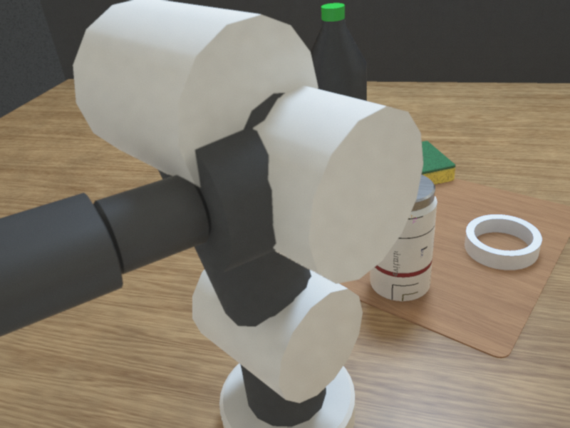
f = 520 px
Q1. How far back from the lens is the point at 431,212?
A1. ~23.3 inches

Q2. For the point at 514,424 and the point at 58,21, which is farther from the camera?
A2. the point at 58,21

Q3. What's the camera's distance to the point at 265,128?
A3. ~11.1 inches

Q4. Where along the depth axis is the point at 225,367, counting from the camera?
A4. ~23.5 inches

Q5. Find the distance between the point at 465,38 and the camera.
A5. ~48.0 inches

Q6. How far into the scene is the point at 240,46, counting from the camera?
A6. ~10.4 inches

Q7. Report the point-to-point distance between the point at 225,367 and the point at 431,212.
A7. ~11.5 inches

